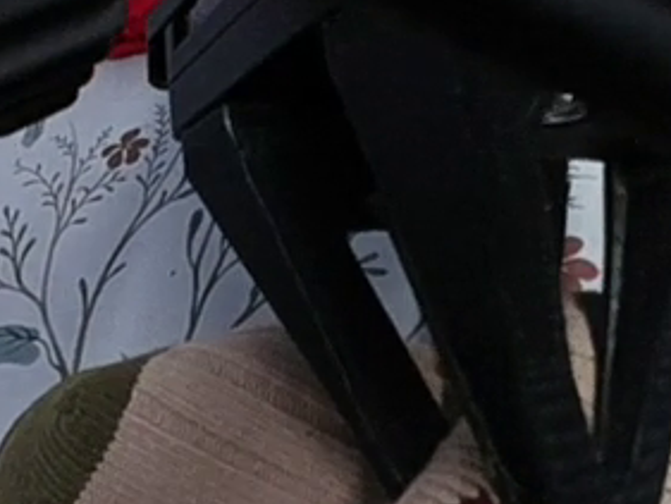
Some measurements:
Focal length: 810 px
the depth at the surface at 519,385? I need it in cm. 9
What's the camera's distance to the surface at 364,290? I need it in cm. 11
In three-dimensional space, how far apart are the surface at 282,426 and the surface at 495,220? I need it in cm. 6
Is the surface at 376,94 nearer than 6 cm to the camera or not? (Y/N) N
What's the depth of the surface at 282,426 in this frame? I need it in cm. 14
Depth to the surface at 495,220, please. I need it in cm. 9
